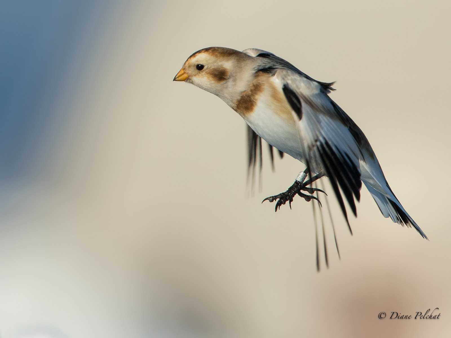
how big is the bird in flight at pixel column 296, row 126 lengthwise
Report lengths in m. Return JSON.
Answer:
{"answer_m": 0.150}
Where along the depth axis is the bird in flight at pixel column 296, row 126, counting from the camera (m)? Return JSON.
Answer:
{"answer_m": 0.287}
